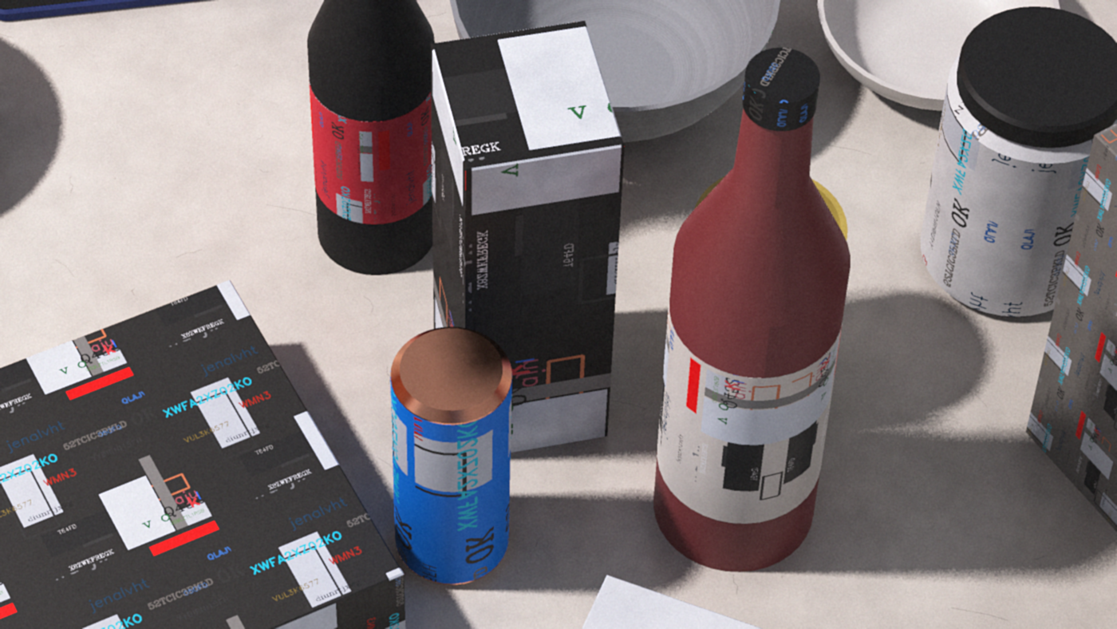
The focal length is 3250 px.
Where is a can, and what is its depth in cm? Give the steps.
Pixel: (451, 453)
Edge pixels: (392, 455), (510, 455)
Size in pixels = 510 - 392 = 118 px
True size ≈ 5.2 cm
Distance = focal length · true size / size in pixels = 3250 · 5.2 / 118 = 143.2 cm
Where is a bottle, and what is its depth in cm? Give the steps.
Pixel: (752, 338)
Edge pixels: (668, 302), (843, 317)
Size in pixels = √((843 - 668)² + (317 - 302)²) = 176 px
True size ≈ 7.5 cm
Distance = focal length · true size / size in pixels = 3250 · 7.5 / 176 = 138.5 cm
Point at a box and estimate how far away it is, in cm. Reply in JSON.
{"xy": [530, 219], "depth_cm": 141.7}
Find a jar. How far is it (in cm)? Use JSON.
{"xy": [1016, 156], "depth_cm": 151.4}
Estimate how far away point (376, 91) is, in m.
1.51
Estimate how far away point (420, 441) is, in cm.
141.8
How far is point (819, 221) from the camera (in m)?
1.36
